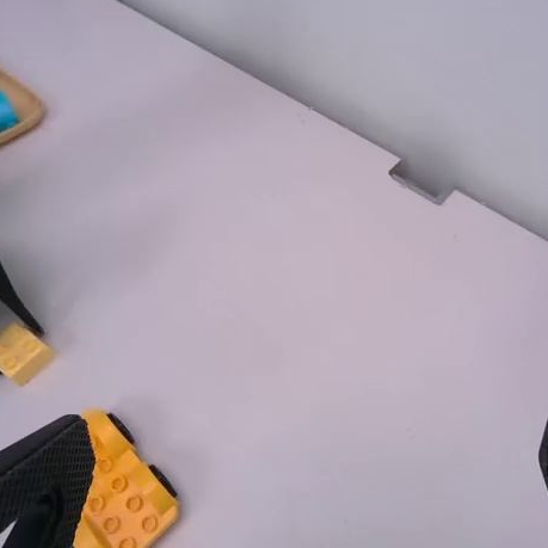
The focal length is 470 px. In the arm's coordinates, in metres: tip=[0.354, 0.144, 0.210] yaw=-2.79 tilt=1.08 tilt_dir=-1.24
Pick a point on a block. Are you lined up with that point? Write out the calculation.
Block: at (17, 351)
Where the gripper would land if lowered straight down: below the picture
Error right in the picture ≈ -0.211 m
Error up in the picture ≈ 0.123 m
Picture right, in the arm's axes = (cos(yaw), sin(yaw)) = (cos(-2.79), sin(-2.79)) = (-0.939, -0.344)
Picture up, in the arm's axes = (-sin(yaw), cos(yaw)) = (0.344, -0.939)
Move = error right × picture right + error up × picture up = -0.211 × (-0.939, -0.344) + 0.123 × (0.344, -0.939) = (0.240, -0.043) m
Goal = tip + move = (0.354, 0.144) + (0.240, -0.043) = (0.594, 0.101) m
Distance to move = √(0.240² + (-0.043)²) = 0.244 m
Lined up (within 0.02 m)? 0.244 ≥ 0.02, so no
